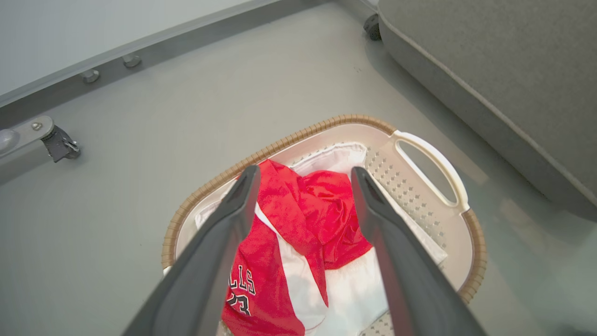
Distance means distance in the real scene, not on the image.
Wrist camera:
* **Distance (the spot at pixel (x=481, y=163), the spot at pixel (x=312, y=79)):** 37.9 cm.
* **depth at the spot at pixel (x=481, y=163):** 42.7 cm.
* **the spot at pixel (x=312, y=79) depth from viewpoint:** 50.7 cm.
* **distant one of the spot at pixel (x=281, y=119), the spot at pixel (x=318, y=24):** The spot at pixel (x=318, y=24).
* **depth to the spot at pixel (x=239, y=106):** 46.9 cm.
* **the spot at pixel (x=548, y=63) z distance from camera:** 25.8 cm.
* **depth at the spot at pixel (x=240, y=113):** 46.2 cm.
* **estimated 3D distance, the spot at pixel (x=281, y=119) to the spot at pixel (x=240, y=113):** 8.3 cm.
